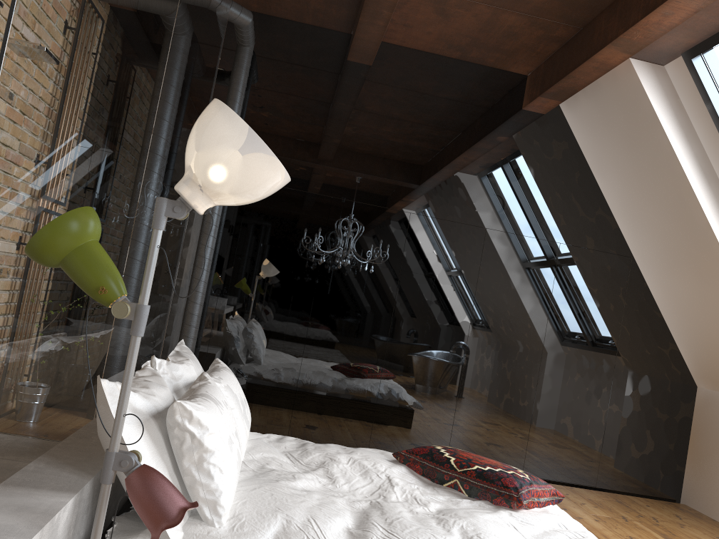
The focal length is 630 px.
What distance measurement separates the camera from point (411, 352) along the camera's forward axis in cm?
520

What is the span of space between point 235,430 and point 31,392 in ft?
2.51

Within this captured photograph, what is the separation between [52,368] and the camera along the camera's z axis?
79.6 inches

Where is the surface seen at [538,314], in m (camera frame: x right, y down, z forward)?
(1.52, 0.38, 5.35)

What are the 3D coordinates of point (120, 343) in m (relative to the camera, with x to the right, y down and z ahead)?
(-1.09, 0.34, 2.88)

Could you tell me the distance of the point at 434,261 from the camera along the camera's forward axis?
5252 millimetres

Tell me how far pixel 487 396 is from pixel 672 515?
1.66 m

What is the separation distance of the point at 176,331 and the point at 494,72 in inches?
134

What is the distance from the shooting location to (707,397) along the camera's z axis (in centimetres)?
537

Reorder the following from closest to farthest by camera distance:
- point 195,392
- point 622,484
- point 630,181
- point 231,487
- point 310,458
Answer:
point 231,487, point 195,392, point 310,458, point 630,181, point 622,484

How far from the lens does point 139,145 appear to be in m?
2.57

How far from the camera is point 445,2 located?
14.5ft

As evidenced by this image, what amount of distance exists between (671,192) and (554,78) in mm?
1201

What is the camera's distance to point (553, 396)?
210 inches

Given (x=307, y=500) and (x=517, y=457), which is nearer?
(x=307, y=500)

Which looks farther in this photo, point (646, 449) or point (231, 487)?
point (646, 449)

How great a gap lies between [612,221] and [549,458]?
2.10 metres

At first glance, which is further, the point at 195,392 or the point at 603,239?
the point at 603,239

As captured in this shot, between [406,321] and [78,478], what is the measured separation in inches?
138

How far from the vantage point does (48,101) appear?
1604mm

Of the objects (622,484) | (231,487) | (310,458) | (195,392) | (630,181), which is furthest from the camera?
(622,484)

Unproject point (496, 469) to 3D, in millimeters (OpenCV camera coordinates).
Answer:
(645, 940, 2973)

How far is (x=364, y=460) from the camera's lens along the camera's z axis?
3093 millimetres
